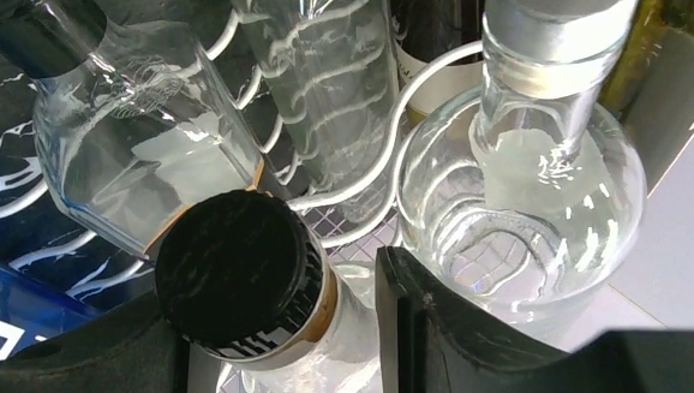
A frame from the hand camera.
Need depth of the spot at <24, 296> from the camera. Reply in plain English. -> That's 17.4 centimeters.
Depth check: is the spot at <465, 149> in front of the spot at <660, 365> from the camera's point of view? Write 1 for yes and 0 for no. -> 0
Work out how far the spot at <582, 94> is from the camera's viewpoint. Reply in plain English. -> About 13.5 centimeters from the camera.
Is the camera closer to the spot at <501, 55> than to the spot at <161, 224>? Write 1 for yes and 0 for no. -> 1
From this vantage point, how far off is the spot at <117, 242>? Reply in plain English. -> I'd estimate 18.3 centimeters.
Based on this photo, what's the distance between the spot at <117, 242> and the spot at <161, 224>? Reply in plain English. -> They're about 1.9 centimeters apart.
